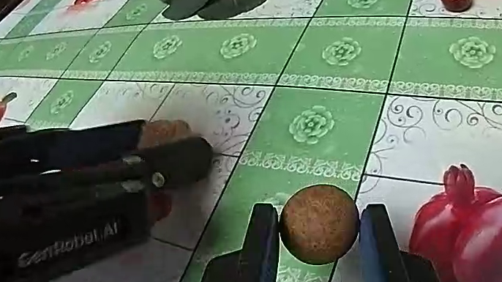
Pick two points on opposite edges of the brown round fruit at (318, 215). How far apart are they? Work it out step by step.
Real span ≈ 2.2 cm
Opposite edges: (318, 184), (318, 264)
Span in the image = 264 − 184 = 80 px
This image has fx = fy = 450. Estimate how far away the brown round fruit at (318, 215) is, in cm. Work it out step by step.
Distance from the camera = focal length × real span ÷ span in the image = 450 × 2.2 ÷ 80 = 12.4 cm
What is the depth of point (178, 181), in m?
0.189
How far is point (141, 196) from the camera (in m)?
0.132
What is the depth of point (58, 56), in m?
0.343
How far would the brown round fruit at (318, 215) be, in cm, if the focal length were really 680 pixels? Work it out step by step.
Distance from the camera = focal length × real span ÷ span in the image = 680 × 2.2 ÷ 80 = 18.7 cm
